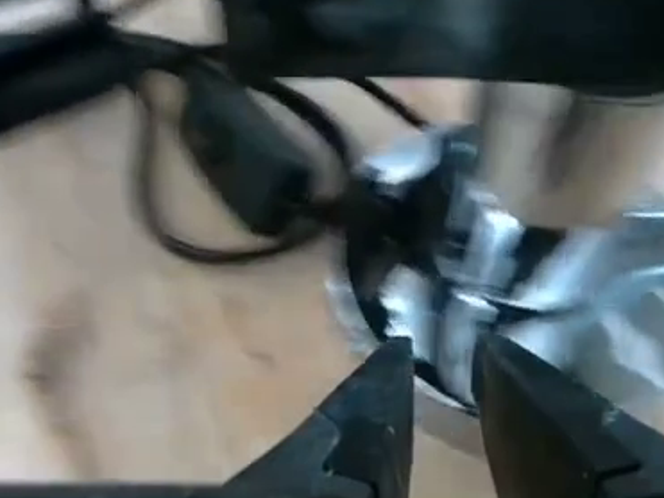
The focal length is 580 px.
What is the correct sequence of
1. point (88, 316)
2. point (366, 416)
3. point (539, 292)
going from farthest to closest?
point (88, 316), point (539, 292), point (366, 416)

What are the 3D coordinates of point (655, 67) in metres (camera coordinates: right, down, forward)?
(0.047, -0.027, 0.082)

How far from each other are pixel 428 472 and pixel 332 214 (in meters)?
0.081

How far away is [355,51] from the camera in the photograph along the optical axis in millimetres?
97

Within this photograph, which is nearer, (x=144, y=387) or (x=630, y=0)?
(x=630, y=0)

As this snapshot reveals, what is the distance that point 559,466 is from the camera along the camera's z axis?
0.068m

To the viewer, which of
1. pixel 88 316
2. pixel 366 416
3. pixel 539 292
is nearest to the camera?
pixel 366 416

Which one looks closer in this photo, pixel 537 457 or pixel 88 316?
pixel 537 457

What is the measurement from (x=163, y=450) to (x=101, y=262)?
6.3cm

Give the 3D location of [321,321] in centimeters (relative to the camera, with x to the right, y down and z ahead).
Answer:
(-0.3, 2.0, 15.9)

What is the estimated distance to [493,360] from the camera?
0.307 feet

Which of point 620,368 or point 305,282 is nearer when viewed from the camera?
point 620,368

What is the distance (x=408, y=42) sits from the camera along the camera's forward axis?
3.67 inches

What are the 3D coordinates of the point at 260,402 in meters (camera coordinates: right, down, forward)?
(-0.017, 0.038, 0.146)

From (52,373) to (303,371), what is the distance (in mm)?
64

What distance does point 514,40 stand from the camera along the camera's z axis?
0.087 metres

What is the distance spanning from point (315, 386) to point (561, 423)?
8.6 cm

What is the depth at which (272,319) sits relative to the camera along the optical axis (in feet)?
0.528

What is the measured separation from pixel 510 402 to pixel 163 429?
9.1 centimetres

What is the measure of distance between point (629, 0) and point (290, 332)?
0.363 feet

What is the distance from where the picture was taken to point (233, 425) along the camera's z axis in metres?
0.142

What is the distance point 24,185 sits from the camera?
20.0cm

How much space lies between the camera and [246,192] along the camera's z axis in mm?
174
